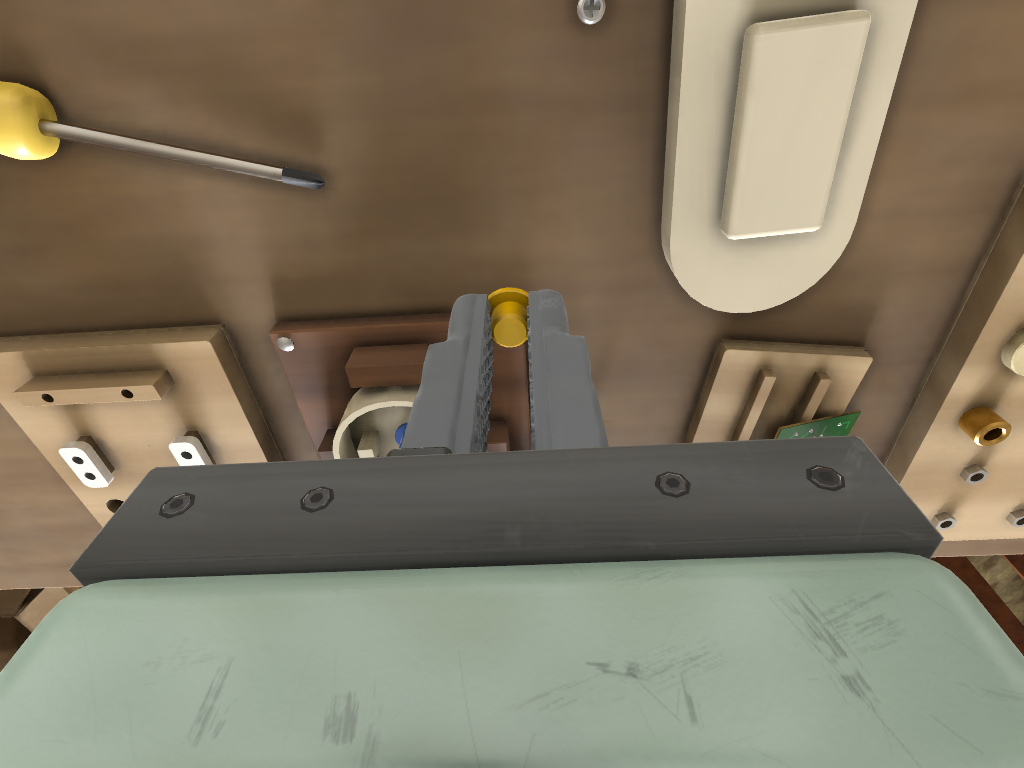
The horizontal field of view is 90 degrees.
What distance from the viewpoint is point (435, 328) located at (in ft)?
0.80

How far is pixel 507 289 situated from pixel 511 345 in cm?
1.7

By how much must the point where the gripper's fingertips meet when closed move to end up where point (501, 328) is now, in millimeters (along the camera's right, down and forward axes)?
(-3, 3, -7)

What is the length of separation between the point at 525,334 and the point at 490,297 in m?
0.02

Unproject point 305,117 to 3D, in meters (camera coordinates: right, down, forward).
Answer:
(-0.082, -0.105, 0.201)

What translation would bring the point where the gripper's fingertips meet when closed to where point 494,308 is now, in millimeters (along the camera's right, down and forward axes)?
(-5, -4, -1)

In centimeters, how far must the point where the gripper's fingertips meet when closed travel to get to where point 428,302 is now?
9.6

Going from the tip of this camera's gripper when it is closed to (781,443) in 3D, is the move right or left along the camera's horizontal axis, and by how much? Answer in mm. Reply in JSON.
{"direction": "right", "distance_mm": 41}

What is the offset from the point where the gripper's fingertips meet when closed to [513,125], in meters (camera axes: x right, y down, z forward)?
(0.001, -0.082, 0.040)

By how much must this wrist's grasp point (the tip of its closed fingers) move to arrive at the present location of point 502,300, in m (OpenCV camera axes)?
(-0.002, -0.006, -0.002)

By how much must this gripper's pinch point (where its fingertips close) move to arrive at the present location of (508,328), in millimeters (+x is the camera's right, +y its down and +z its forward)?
(0, 3, -7)

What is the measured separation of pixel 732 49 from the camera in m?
0.17

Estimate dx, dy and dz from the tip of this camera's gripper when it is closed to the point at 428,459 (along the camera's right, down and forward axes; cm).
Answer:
(-1.2, 3.2, -8.4)

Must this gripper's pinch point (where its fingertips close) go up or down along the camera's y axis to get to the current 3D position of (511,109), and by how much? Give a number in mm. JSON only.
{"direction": "up", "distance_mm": 87}

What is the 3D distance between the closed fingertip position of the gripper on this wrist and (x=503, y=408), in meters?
0.12

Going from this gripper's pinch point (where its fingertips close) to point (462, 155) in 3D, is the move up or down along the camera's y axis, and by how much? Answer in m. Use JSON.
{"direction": "up", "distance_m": 0.073}

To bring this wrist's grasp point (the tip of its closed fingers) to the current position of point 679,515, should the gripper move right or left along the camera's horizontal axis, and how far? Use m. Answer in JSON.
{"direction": "right", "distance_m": 0.022}

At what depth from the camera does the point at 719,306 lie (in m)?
0.23

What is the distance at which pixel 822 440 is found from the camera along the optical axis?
0.08m
